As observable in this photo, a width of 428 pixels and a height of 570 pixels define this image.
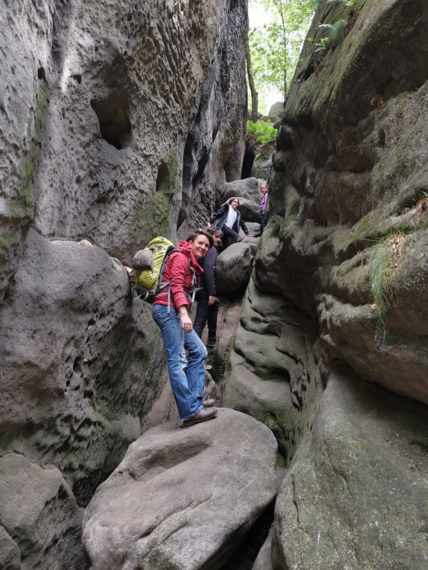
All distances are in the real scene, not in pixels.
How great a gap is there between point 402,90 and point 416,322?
229 cm

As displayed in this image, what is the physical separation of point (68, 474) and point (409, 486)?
11.4 ft

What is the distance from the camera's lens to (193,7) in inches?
281

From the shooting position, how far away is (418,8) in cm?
301

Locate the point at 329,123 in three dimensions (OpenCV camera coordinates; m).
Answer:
(1.47, -2.05, 4.64)

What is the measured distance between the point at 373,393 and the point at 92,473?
134 inches

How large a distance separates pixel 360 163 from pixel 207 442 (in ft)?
11.6

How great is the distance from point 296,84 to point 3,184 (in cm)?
655

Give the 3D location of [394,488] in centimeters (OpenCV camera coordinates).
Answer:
(116, 131, 235)

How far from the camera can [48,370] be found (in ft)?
12.5

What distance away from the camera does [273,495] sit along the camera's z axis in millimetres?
3569

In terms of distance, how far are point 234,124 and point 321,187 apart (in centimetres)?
1102

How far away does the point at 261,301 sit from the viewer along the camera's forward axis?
7709 millimetres

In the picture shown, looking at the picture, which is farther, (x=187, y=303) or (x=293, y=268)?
(x=293, y=268)

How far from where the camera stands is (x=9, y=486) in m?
3.27

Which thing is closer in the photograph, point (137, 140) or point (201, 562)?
point (201, 562)

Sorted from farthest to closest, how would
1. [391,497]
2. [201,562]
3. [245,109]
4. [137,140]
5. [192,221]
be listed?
[245,109]
[192,221]
[137,140]
[201,562]
[391,497]

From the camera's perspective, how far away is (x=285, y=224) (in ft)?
22.1

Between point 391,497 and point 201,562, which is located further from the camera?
point 201,562

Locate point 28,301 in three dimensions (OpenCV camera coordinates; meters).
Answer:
(-1.86, 0.17, 3.69)

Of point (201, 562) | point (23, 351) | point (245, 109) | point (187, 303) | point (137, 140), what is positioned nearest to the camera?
point (201, 562)

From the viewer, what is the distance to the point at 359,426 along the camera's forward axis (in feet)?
9.52

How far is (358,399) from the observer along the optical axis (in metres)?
3.29
